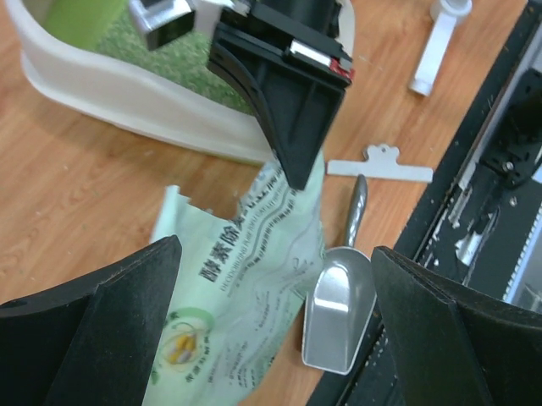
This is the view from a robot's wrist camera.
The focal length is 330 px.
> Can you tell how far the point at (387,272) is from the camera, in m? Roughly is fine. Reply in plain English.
The range from the camera to the point at (387,272) is 0.12 meters.
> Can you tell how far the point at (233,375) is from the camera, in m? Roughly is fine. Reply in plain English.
The range from the camera to the point at (233,375) is 0.25 meters.
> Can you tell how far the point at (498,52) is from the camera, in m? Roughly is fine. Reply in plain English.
The range from the camera to the point at (498,52) is 0.54 meters.
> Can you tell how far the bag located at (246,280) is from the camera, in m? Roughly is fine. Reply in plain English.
The range from the camera to the bag located at (246,280) is 0.24 meters.
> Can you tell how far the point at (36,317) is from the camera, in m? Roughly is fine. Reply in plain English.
The range from the camera to the point at (36,317) is 0.06 meters.
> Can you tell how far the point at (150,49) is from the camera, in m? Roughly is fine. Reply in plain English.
The range from the camera to the point at (150,49) is 0.24 meters.
